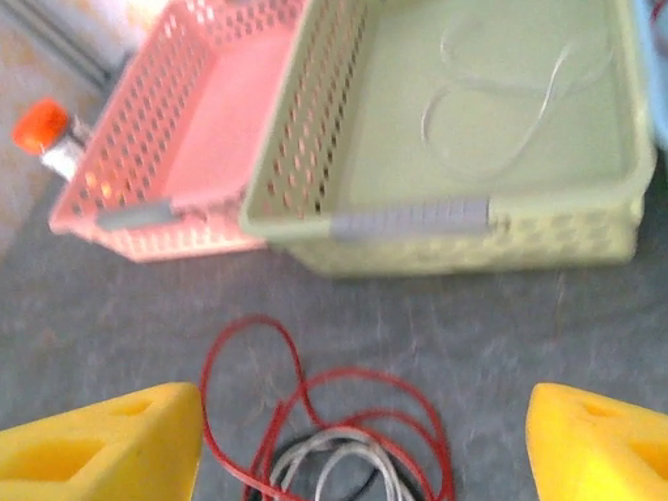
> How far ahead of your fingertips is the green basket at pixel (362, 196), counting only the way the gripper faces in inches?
Approximately 10.6 in.
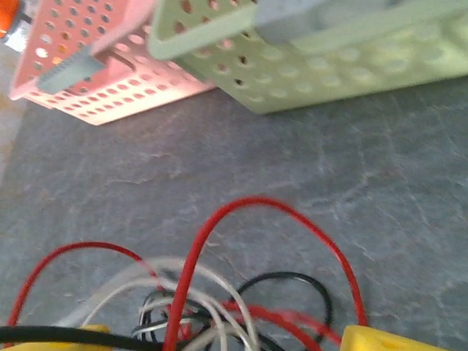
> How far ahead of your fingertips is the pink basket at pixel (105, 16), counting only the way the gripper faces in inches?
Approximately 14.4 in.
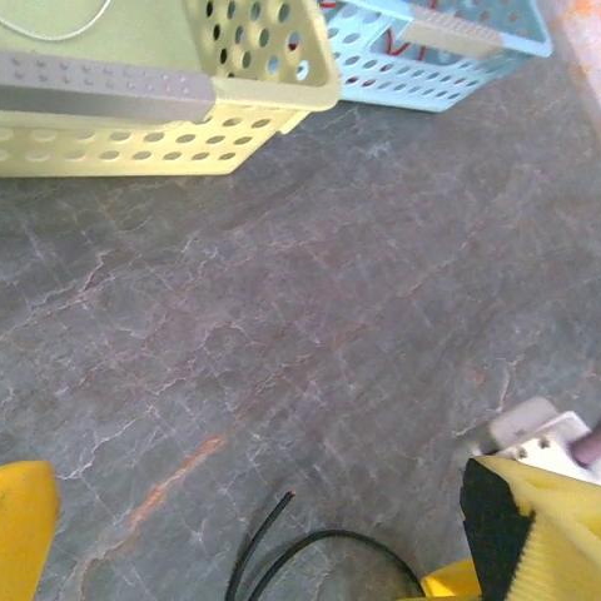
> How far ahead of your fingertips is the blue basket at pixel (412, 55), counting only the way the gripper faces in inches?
Approximately 10.0 in.
